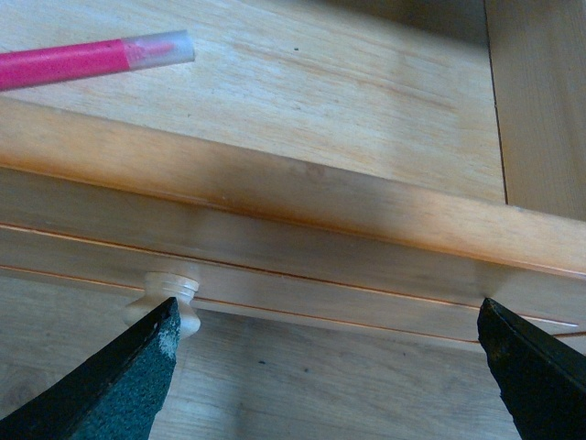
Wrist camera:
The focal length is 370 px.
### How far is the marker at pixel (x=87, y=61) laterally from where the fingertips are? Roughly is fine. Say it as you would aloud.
Left: eleven centimetres.

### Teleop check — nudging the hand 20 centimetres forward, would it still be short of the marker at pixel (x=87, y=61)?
No.

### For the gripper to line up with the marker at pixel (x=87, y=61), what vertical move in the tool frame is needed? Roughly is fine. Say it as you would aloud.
Up: five centimetres.

